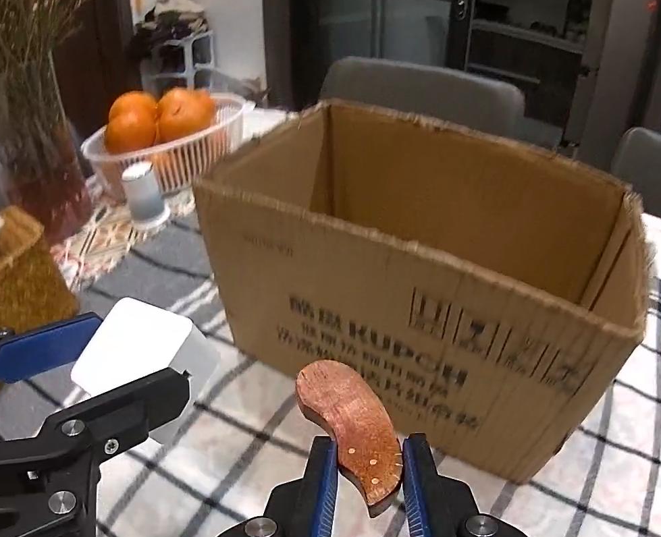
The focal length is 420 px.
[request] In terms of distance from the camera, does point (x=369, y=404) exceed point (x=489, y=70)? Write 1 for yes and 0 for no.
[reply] 0
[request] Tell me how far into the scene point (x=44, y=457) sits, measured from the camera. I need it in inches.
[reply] 3
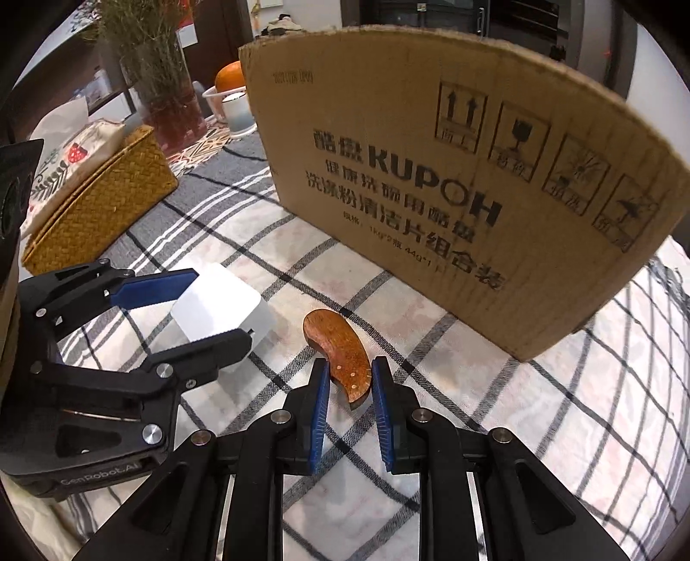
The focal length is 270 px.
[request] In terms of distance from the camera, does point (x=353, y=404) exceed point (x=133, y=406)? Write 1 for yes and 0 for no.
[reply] 1
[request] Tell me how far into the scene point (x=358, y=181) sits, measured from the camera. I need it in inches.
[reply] 5
